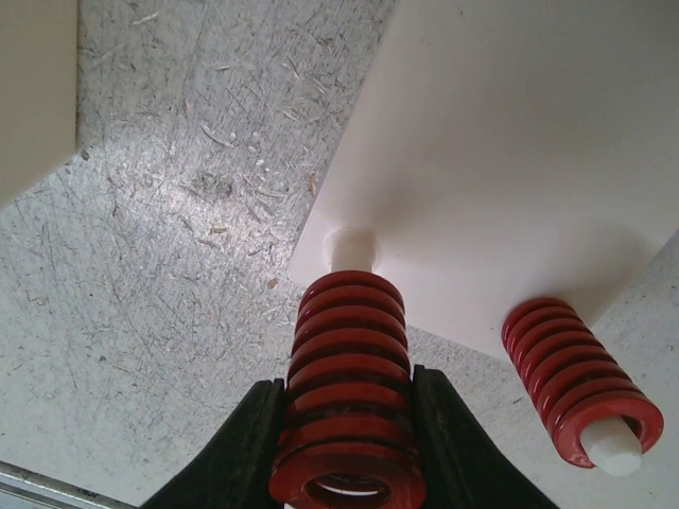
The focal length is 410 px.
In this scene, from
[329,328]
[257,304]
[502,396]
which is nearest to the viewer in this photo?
[329,328]

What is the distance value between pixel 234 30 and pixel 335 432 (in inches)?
4.82

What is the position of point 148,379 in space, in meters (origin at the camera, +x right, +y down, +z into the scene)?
(-0.093, 0.063, 0.203)

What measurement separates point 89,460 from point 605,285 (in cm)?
27.8

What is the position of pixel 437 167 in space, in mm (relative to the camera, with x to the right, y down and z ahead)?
(33, -28, 135)

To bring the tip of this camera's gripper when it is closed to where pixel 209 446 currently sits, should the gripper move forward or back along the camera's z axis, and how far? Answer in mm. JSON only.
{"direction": "back", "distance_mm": 34}

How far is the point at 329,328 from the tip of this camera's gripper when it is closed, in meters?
0.016

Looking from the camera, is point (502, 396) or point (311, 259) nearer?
point (311, 259)

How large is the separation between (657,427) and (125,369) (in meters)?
0.212

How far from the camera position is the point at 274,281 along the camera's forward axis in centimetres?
17.4

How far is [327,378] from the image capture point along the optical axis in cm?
8.6

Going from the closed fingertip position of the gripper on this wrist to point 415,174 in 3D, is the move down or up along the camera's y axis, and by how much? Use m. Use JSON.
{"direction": "up", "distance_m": 0.059}

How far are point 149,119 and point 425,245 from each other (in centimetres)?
10.8

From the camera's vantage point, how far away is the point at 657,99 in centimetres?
13.1

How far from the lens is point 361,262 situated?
0.457 ft

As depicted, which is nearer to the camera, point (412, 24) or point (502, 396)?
point (412, 24)

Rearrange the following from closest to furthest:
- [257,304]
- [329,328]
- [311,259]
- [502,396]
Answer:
[329,328]
[311,259]
[257,304]
[502,396]

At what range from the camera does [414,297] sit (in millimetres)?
157

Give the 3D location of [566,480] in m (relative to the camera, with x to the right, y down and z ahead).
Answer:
(0.129, 0.129, 0.230)

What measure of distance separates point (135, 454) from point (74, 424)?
36 millimetres

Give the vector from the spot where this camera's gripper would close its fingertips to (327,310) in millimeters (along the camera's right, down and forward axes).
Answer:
(-3, -19, 7)

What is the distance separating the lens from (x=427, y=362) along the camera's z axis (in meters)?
0.193

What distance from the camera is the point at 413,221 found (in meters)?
0.143

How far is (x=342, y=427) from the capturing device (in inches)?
2.99

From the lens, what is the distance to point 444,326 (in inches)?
6.40

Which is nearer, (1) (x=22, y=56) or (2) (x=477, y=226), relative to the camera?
(1) (x=22, y=56)

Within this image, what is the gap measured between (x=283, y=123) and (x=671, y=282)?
0.555 ft
